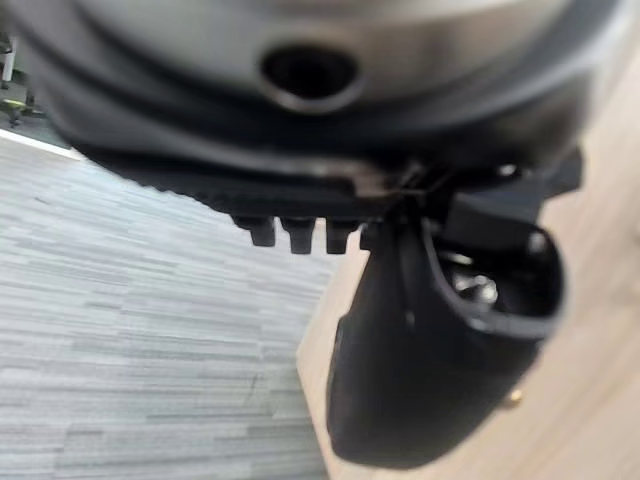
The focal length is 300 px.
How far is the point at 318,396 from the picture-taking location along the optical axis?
2.887ft

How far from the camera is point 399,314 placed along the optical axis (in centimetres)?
5.6

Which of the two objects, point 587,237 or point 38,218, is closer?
point 587,237

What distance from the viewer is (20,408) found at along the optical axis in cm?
59.1

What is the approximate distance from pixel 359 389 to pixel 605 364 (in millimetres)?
382

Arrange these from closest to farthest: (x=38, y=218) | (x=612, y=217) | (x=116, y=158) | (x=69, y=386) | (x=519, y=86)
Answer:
(x=519, y=86)
(x=116, y=158)
(x=612, y=217)
(x=69, y=386)
(x=38, y=218)

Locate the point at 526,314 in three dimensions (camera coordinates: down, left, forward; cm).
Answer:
(1.0, -3.4, 5.3)

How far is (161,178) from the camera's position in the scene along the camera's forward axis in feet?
0.225

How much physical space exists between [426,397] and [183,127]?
3.43 inches

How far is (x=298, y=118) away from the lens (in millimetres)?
61

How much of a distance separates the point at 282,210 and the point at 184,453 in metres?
0.823

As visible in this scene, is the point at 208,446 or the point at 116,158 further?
the point at 208,446

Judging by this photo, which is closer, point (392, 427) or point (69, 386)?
point (392, 427)

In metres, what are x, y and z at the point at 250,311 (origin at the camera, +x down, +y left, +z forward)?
(0.221, 0.337, 1.211)

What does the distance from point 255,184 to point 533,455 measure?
18.99 inches

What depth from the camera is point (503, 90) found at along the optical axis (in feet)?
0.143

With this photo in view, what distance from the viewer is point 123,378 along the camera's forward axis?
2.465 ft

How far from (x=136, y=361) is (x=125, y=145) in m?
0.942

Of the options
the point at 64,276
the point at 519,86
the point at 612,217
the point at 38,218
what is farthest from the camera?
the point at 38,218

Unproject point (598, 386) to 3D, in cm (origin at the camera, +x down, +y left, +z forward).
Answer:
(14.3, -29.5, 32.7)

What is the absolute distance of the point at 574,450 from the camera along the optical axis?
33.4cm

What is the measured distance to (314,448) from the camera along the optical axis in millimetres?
808

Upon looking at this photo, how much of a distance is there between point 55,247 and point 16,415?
2.140ft
